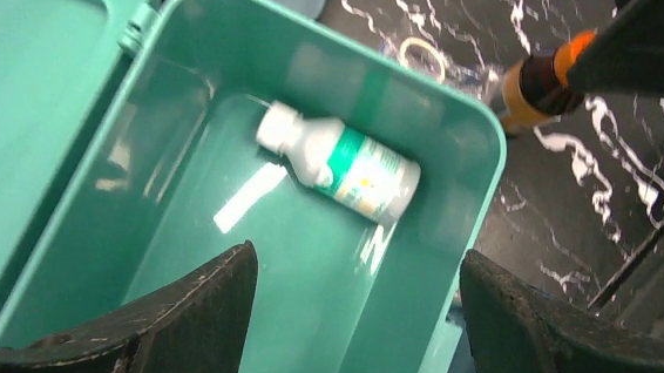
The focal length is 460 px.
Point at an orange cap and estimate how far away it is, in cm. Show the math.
Position in the image: (561, 56)
Edge pixels: (557, 77), (582, 32)
Span in the image = √((582 - 557)² + (77 - 32)²) = 51 px
True span ≈ 2.7 cm
Depth = focal length × true span / span in the image = 460 × 2.7 / 51 = 24.4 cm
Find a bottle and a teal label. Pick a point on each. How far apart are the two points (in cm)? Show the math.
Bottle: at (337, 161), depth ≈ 26.8 cm
Teal label: at (363, 176), depth ≈ 27.1 cm
Offset across the image ≈ 1.7 cm
Depth offset = 27.1 - 26.8 = 0.3 cm
Total distance = √(offset across the image² + depth offset²) = √(1.7² + 0.3²) = 1.7 cm
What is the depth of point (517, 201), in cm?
33.8
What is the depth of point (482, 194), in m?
0.203
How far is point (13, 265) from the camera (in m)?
0.172
